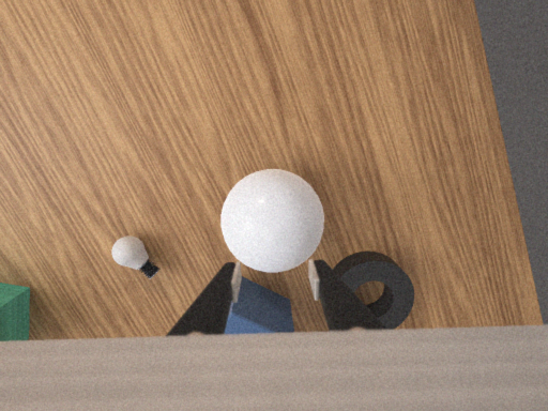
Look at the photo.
Which way and how far, horizontally and vertically, to line the fingers up with pixel 267,186? Go 0.004 m left and 0.029 m up.
How far forward must the end effector still travel before its fingertips draw even with the ball? 0.034 m forward.
Left or right: which way must the jaws travel to line up with the bulb? Pretty sure it's left.
Measured only along the gripper's pointing direction, how far away from the fingertips is the bulb? 0.079 m.
What do the fingertips have to move, sideways, up/down and forward/back, to reach the roll of tape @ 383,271? I'd say 0.082 m right, 0.041 m down and 0.082 m forward.
Along the gripper's pointing direction, would pixel 267,186 lie beyond a 0.08 m advance? no
How much left-right adjustment before the fingers are lined up with pixel 237,177? I'd say 0.027 m left.
Can you tell me the distance from the gripper's fingers to pixel 320,230? About 0.058 m straight-line.
